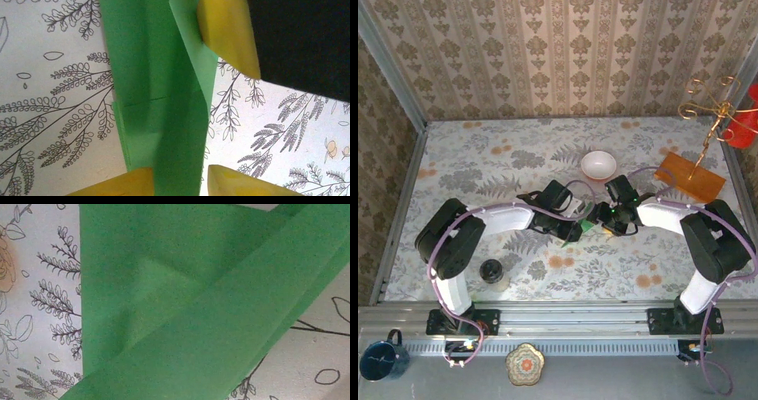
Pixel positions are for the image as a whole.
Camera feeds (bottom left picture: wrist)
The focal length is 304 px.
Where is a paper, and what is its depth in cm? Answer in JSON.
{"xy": [185, 326], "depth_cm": 8.0}
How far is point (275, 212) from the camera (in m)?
0.069
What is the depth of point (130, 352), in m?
0.087
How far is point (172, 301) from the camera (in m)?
0.089
